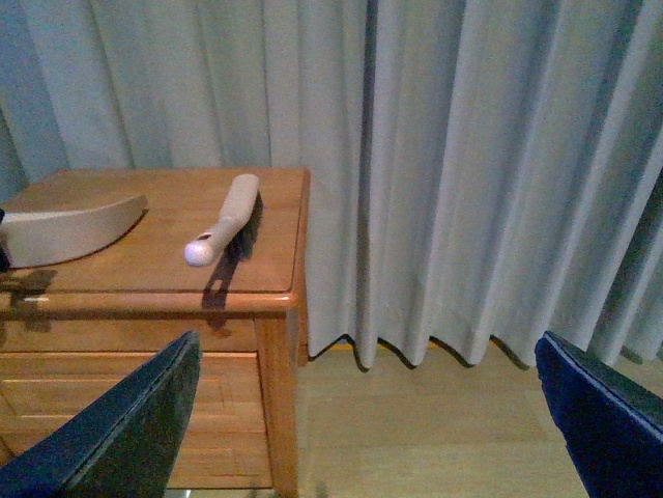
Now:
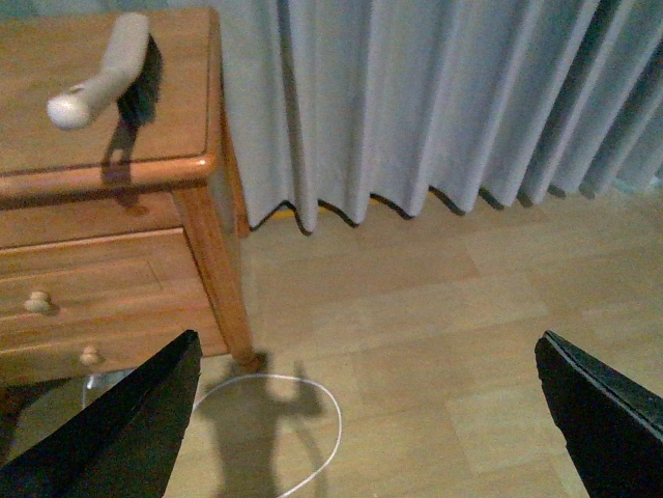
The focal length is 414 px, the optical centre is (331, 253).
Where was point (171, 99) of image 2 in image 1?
[266, 241]
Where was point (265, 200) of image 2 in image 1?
[327, 332]
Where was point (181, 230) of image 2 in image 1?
[255, 355]
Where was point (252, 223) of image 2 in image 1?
[311, 353]
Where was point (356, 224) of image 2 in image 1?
[414, 366]
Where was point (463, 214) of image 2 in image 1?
[527, 368]
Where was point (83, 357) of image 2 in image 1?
hidden
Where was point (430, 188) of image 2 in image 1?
[492, 337]
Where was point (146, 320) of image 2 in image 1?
[203, 437]
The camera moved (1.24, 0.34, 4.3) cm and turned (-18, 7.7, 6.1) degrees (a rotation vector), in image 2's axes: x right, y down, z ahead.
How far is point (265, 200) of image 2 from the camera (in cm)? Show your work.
In image 1: (327, 332)
Lens distortion: small
With the camera's turn undone = (327, 332) rotated by (18, -7.7, -6.1) degrees = (272, 204)
Disparity in x = 272 − 265 = 7 px, too small to triangulate
Depth by eye ≈ 101.2 cm
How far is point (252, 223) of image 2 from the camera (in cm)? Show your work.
In image 1: (311, 353)
Lens distortion: small
With the camera's turn undone = (311, 353) rotated by (18, -7.7, -6.1) degrees = (259, 226)
Disparity in x = 259 − 252 = 7 px, too small to triangulate
Depth by eye ≈ 102.2 cm
